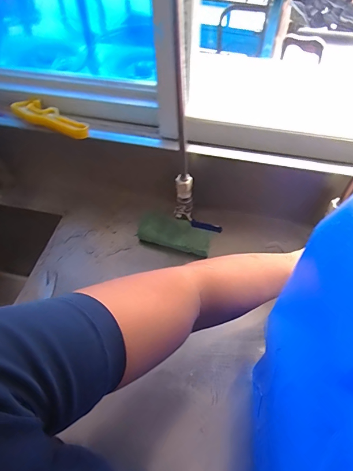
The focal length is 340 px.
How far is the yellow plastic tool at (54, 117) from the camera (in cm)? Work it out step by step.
Edges: (14, 102), (87, 137)
Real span parallel to the image plane ≈ 16.0 cm
Apparent span = √((87 - 14)² + (137 - 102)²) = 81 px
Distance from the camera = focal length × real span / apparent span = 340 × 16.0 / 81 = 67.2 cm
